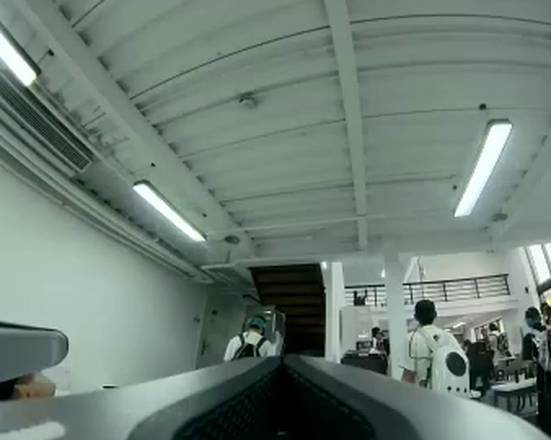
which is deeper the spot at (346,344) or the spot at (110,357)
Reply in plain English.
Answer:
The spot at (346,344) is further away.
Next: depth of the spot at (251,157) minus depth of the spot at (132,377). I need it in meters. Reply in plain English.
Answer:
Depth difference is -0.62 m.
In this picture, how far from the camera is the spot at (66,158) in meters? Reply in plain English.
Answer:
It's about 1.93 m away.
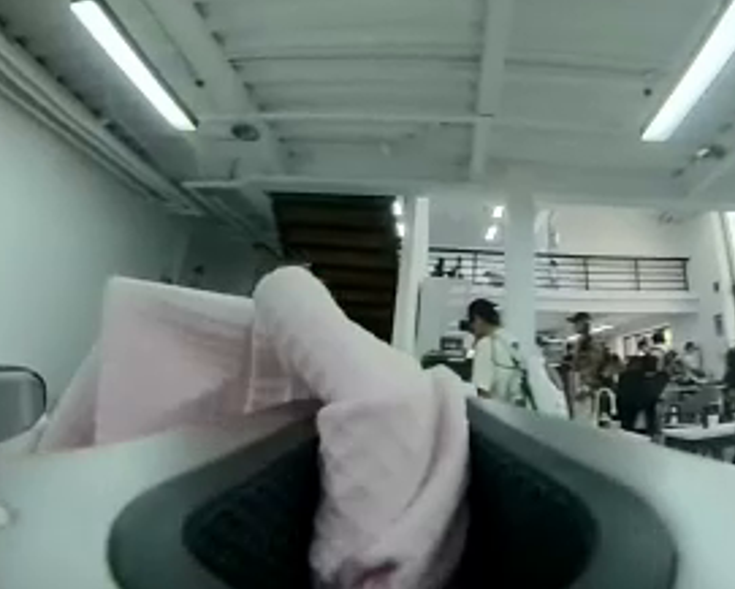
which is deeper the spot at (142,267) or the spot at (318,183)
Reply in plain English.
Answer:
The spot at (142,267) is further away.
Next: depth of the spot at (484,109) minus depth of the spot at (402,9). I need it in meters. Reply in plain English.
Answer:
Depth difference is 0.46 m.
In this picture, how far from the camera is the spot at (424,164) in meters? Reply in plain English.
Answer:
It's about 3.11 m away.
